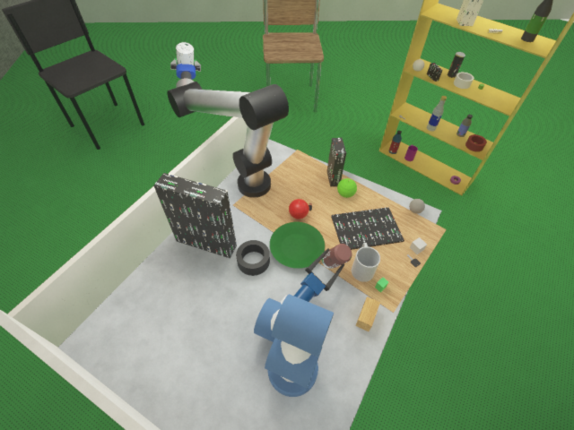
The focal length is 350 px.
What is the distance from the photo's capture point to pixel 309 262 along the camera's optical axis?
1193 mm

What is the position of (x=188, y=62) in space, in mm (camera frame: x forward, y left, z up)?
(1418, 394, 614)

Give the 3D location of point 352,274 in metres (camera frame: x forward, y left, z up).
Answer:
(1.182, -0.221, -0.200)

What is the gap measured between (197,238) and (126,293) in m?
0.280

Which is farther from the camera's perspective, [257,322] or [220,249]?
[220,249]

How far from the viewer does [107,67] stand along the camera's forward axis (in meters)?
2.429

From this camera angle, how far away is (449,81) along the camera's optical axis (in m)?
2.065

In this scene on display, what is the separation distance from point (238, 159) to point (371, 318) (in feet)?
2.311

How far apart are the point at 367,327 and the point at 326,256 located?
0.244m

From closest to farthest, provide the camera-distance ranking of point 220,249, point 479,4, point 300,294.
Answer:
point 300,294 → point 220,249 → point 479,4

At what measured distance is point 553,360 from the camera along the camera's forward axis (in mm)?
1722

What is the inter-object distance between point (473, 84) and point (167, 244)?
6.247ft

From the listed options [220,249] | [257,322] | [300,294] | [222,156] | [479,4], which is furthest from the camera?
[479,4]

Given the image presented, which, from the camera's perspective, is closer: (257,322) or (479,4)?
(257,322)

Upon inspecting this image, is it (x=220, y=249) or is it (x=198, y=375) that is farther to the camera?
(x=220, y=249)

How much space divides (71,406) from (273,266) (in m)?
1.184

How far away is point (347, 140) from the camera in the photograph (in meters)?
2.708

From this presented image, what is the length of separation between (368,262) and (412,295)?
0.870 m

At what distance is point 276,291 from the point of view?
1148 millimetres

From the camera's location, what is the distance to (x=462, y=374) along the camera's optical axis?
5.490ft

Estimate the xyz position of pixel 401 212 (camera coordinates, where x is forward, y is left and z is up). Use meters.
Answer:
(1.357, -0.439, 0.009)

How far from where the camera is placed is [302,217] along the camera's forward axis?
4.249 ft

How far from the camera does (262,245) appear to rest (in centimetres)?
120.0
